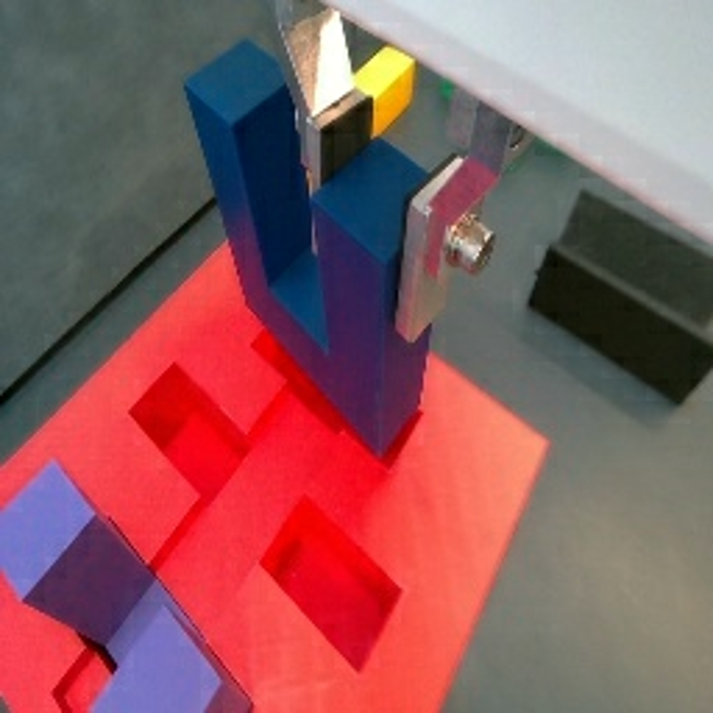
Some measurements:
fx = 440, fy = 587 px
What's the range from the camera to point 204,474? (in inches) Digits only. 10.4
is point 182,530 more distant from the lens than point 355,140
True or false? true
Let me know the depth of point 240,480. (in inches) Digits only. 9.4
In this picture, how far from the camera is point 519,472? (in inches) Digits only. 9.1
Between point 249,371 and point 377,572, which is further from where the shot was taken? point 249,371
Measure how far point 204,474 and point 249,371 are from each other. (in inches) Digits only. 2.2
